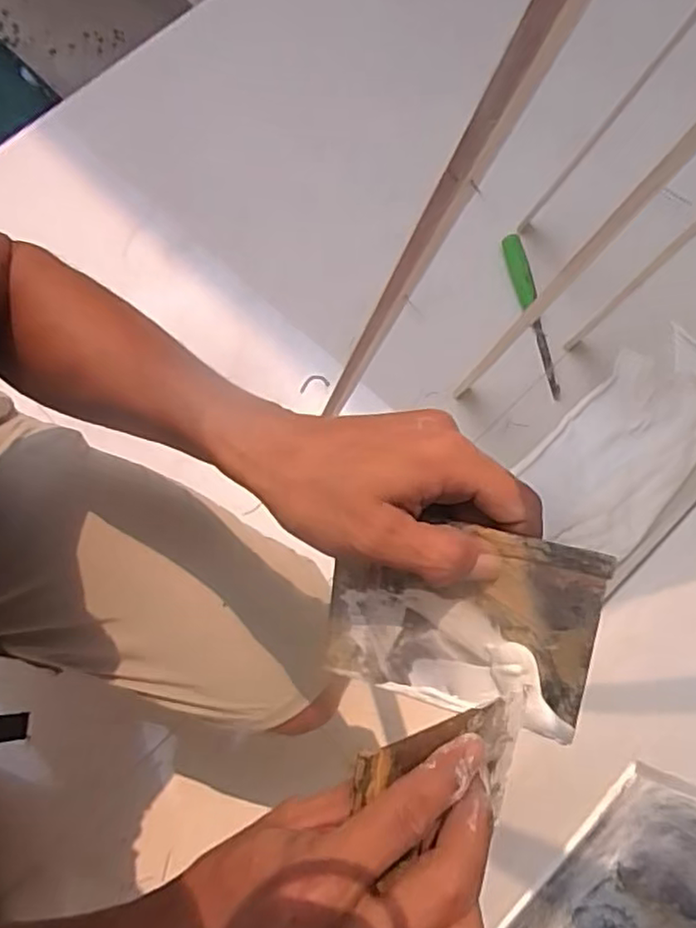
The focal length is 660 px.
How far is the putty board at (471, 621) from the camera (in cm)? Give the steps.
Edge pixels: (331, 588), (593, 650)
True size ~ 12.0 cm
Size in pixels = sqrt((593 - 331)**2 + (650 - 588)**2) = 269 px
Depth = focal length * true size / size in pixels = 660 * 12.0 / 269 = 29.4 cm
